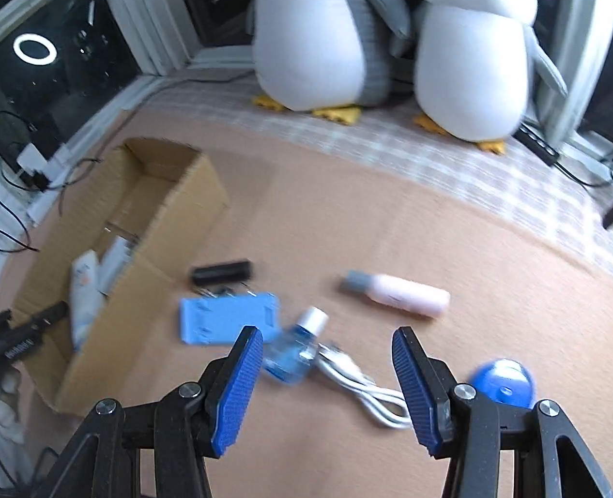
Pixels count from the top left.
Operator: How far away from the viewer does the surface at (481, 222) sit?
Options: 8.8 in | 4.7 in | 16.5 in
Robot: 8.8 in
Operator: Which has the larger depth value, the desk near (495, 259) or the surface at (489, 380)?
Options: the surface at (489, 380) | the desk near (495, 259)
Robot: the desk near (495, 259)
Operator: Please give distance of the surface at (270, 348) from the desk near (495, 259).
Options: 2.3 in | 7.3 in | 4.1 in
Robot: 7.3 in
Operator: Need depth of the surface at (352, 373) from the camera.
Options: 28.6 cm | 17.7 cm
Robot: 17.7 cm
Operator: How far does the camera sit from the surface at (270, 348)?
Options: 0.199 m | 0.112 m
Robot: 0.199 m
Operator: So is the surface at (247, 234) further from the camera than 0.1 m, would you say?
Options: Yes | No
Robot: Yes
